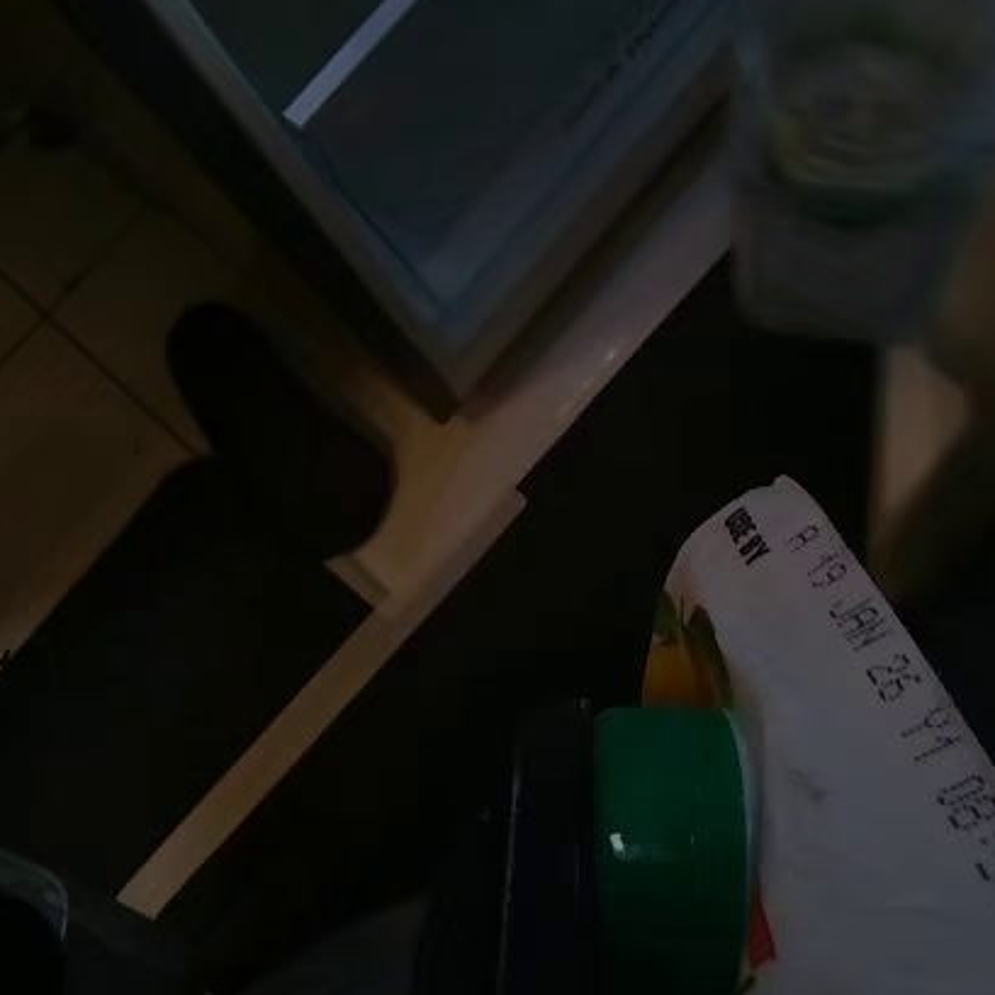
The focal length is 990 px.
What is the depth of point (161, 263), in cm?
74.5
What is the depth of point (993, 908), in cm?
6.4
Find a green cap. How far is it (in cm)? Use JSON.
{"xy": [675, 867], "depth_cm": 7.6}
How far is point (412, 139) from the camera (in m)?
0.507
